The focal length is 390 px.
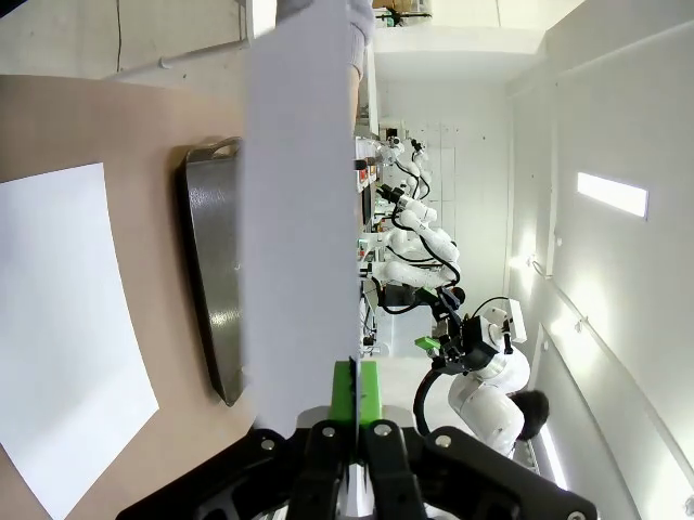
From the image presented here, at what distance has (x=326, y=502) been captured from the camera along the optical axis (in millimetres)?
75

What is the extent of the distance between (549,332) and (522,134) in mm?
2528

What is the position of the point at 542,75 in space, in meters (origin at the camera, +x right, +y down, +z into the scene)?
(2.102, -2.018, 3.502)

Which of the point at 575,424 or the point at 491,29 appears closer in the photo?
the point at 575,424

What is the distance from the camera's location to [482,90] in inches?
189.96

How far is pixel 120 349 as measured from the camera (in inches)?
14.49

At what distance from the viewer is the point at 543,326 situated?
156.83 inches

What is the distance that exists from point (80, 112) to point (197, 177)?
230 millimetres

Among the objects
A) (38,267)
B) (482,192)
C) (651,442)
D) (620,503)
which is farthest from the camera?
(482,192)

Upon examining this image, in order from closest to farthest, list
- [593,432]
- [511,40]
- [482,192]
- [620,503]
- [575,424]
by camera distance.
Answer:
[620,503] < [593,432] < [575,424] < [511,40] < [482,192]

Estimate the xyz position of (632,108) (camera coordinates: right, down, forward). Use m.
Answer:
(1.881, -1.016, 1.942)

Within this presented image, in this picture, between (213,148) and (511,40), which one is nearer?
(213,148)

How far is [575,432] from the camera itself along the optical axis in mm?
2870

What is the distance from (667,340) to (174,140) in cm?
253.4

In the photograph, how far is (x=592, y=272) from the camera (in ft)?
9.289

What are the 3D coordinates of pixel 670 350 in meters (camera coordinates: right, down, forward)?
(1.879, 0.508, 1.673)

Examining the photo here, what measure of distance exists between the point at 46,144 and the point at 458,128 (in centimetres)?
537.6

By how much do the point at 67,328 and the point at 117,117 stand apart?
22.5cm

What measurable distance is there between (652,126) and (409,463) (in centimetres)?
263.0

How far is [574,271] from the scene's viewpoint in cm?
321.3

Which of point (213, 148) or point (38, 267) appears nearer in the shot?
point (38, 267)

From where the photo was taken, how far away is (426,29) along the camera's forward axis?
11.514 feet

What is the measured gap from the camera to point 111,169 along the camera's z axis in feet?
1.153
